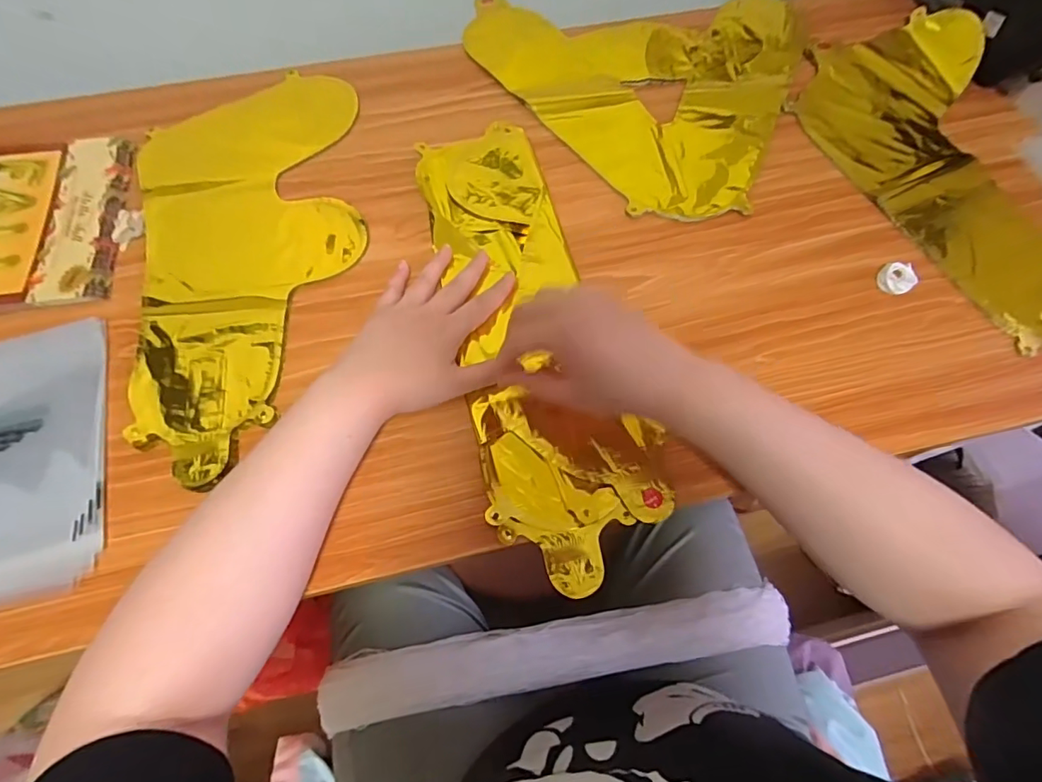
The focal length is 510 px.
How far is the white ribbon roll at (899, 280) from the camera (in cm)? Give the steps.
Opposite edges: (875, 279), (918, 279)
Actual span ≈ 3.8 cm
Span in the image = 918 - 875 = 43 px
Distance = focal length · actual span / span in the image = 510 · 3.8 / 43 = 45.1 cm
